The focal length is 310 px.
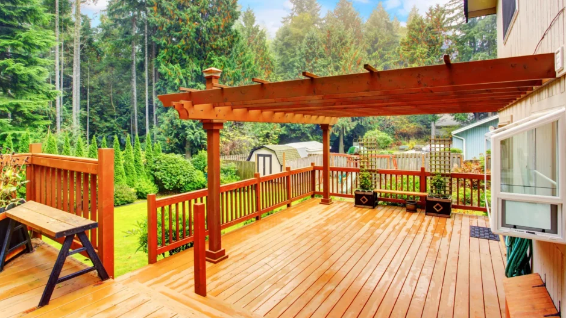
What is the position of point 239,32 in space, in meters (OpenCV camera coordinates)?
(-2.84, -8.25, 20.30)

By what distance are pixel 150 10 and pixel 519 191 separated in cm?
2183

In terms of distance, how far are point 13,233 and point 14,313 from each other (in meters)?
1.22

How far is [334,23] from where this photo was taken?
3109cm

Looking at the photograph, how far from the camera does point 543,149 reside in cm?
199

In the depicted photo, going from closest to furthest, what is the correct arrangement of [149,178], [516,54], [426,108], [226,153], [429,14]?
[516,54] < [426,108] < [149,178] < [226,153] < [429,14]

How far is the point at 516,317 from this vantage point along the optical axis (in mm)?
1851

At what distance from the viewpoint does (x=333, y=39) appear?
2563 centimetres

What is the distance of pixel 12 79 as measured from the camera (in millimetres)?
12222

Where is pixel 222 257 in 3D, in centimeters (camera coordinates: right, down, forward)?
(-74, 121, 383)

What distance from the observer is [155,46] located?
20208 millimetres

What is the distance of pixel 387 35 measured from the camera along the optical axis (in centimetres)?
3239

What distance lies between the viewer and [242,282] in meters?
3.27

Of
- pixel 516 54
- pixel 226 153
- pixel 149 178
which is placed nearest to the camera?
pixel 516 54

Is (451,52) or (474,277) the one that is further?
(451,52)

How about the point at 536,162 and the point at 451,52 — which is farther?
the point at 451,52

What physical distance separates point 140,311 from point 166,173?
9941 mm

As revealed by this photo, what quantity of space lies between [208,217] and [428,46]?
2424 cm

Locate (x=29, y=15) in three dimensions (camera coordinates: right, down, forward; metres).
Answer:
(-10.36, -5.88, 12.50)

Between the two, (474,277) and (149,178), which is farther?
(149,178)

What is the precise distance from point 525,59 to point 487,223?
175 inches

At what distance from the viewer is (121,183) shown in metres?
10.8

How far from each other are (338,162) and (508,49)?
968 cm
